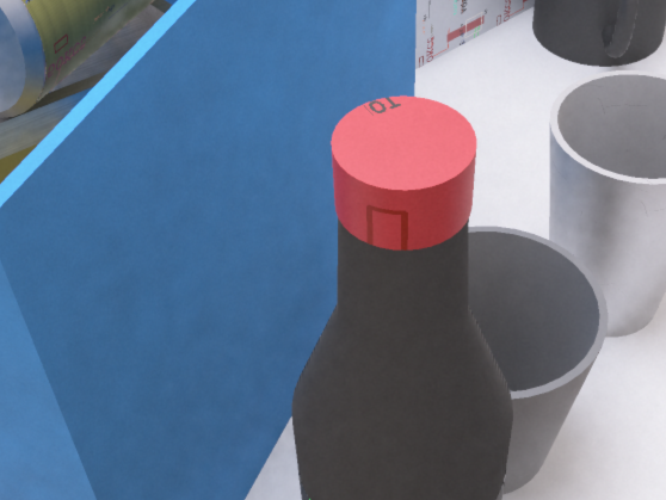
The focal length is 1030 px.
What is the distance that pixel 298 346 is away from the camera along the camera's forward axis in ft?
1.407

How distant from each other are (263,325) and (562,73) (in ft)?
1.001

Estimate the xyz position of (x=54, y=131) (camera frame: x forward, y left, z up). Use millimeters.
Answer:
(237, 64, 27)

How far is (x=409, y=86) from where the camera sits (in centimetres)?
47.7

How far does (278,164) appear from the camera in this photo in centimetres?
35.6

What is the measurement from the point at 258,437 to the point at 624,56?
33.7cm

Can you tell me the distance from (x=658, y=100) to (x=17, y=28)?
0.265 metres

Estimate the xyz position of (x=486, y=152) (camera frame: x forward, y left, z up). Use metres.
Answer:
(0.560, -0.084, 0.053)

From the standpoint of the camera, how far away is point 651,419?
435mm

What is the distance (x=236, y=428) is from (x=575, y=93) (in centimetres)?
19.6

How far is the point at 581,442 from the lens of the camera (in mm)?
429

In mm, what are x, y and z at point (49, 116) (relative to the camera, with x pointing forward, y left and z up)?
(356, 98, 46)

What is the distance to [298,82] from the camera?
0.353 m

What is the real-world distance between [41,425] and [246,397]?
120mm

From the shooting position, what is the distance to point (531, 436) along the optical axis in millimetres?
373

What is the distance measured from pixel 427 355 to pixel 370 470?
3.7 cm

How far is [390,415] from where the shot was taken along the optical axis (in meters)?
0.247

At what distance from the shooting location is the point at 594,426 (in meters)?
0.434
